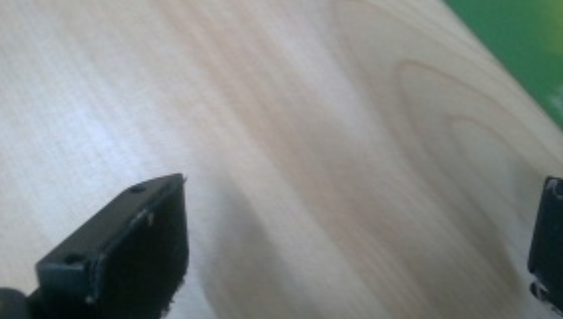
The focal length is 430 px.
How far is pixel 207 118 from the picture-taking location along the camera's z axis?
5.06 inches

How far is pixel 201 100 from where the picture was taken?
0.429 feet

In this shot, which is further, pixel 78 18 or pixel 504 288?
pixel 78 18

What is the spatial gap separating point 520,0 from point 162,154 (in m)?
0.115

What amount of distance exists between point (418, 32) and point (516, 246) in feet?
0.219

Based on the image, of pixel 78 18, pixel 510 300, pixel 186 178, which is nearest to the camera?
pixel 510 300

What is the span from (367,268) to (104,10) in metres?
0.115

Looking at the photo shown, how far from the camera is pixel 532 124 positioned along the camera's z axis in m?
0.114

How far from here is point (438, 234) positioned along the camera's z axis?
10.9cm

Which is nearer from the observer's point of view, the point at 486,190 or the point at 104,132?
the point at 486,190

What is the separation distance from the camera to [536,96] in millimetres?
116

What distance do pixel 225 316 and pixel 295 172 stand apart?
0.137 feet

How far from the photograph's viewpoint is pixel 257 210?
0.118m

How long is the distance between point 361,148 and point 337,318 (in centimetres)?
4.5

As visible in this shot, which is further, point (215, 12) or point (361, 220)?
point (215, 12)

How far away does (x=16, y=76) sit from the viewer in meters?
0.142

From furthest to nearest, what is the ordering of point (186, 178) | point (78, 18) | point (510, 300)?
point (78, 18) > point (186, 178) > point (510, 300)

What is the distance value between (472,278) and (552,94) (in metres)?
0.056

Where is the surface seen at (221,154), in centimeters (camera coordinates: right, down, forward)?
(-1.7, -0.1, 12.4)

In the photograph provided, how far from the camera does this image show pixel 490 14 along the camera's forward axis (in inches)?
4.92

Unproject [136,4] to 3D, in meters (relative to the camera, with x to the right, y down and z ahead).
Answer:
(-0.046, -0.049, 0.145)

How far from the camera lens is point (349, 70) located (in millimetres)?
127

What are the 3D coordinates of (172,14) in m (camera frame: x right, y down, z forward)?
(-0.034, -0.045, 0.142)
